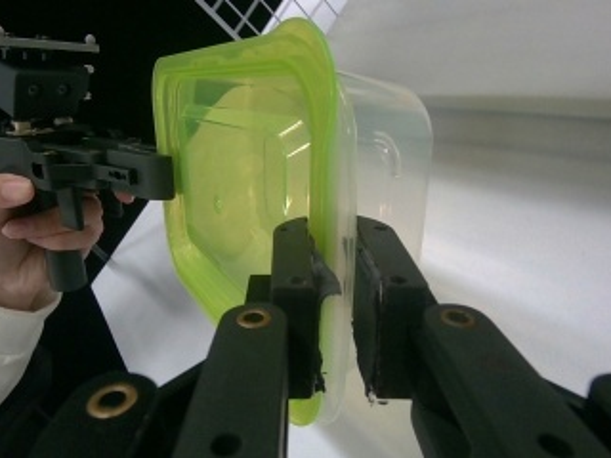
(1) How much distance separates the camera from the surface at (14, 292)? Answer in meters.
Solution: Around 0.296 meters.
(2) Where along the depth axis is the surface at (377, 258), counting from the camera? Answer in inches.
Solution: Around 3.4 inches.
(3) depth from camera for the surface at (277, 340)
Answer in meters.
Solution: Around 0.063 meters.
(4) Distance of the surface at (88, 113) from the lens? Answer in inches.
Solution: Around 41.3 inches.
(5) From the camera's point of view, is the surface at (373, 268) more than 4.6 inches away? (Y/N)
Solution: N.
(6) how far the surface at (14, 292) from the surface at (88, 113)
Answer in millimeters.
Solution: Around 897 millimeters.
